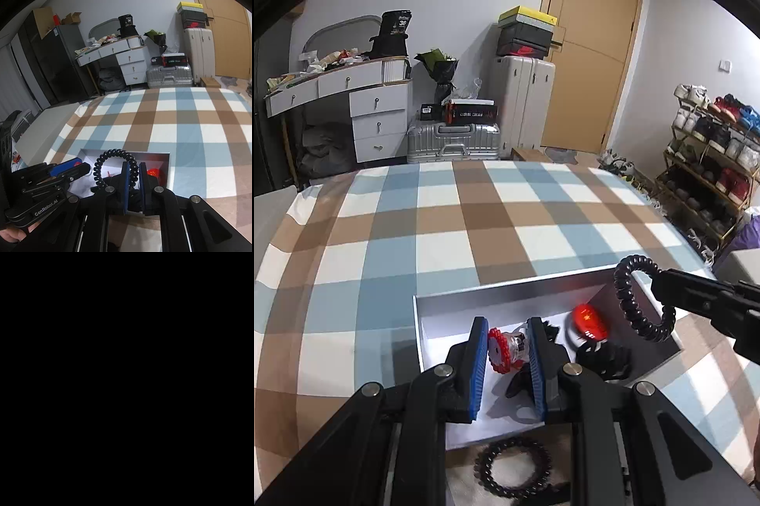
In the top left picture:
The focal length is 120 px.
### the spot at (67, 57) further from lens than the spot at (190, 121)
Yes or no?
yes

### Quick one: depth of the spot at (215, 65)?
Looks like 126.0cm.

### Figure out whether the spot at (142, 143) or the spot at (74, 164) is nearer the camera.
The spot at (74, 164) is nearer.

